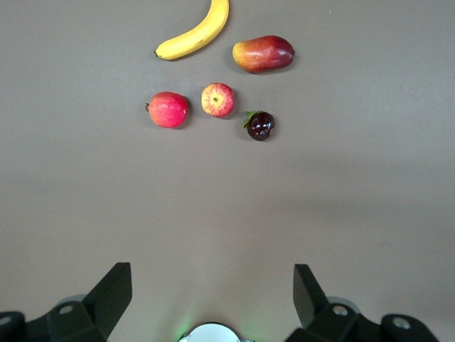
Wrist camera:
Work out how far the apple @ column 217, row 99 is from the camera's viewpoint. Approximately 54.6 cm.
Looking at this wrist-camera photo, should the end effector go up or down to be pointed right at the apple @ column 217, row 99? Up, in the image.
